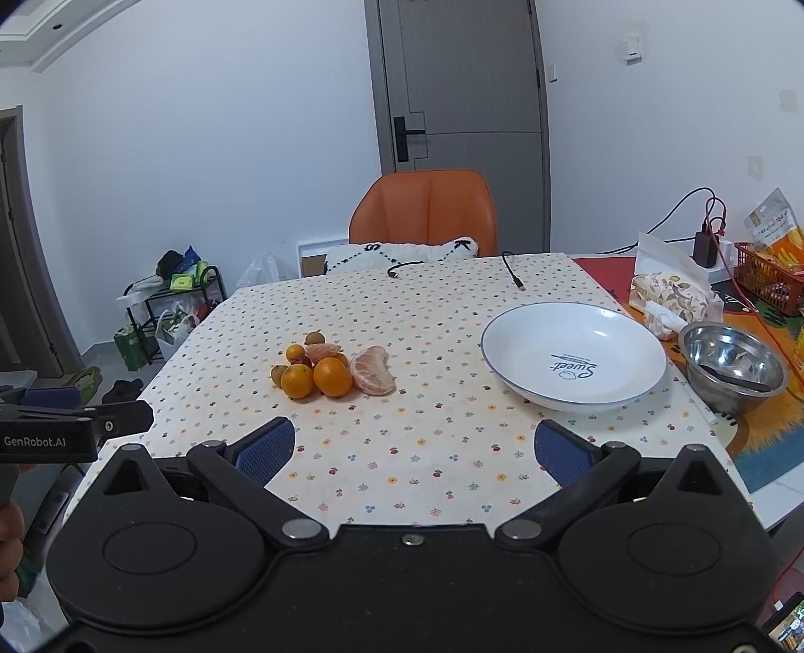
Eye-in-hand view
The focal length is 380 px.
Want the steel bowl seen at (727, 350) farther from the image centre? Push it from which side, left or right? Left.
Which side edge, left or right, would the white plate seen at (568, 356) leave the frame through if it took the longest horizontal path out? Left.
